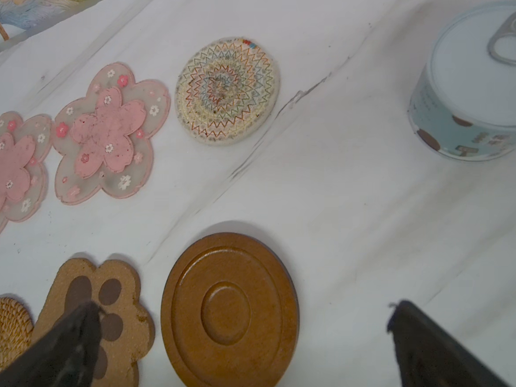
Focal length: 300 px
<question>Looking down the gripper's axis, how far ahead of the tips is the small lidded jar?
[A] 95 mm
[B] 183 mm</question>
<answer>A</answer>
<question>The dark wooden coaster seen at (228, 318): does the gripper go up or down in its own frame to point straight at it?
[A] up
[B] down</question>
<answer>B</answer>
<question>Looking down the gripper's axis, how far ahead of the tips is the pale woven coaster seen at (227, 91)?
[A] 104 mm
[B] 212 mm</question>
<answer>B</answer>
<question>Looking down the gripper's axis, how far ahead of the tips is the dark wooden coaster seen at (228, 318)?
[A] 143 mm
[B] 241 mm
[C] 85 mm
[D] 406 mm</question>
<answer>C</answer>
